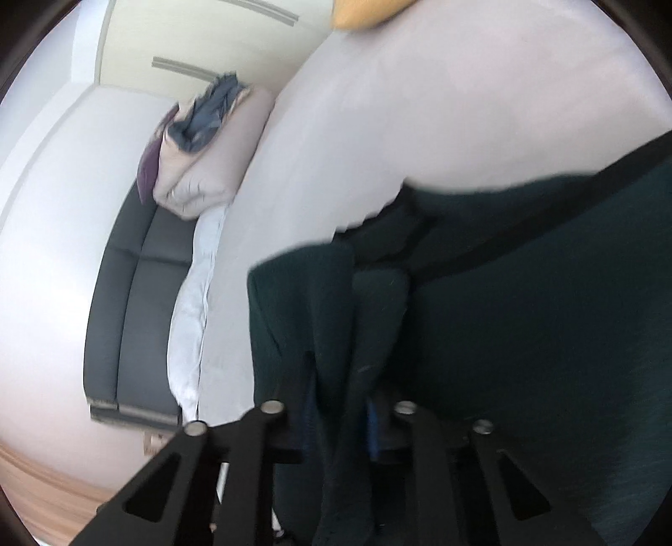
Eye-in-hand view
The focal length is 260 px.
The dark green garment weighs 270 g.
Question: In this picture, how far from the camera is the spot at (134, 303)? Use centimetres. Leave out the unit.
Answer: 112

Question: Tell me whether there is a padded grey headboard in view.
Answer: Yes, there is a padded grey headboard in view.

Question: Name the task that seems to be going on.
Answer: Folding clothes on a bed

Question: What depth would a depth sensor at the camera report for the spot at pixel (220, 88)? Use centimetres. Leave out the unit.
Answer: 87

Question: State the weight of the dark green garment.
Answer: The dark green garment weighs 270 g.

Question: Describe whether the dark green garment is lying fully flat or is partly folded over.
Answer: The dark green garment is partly folded over.

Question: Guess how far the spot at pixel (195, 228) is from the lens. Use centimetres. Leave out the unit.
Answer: 136

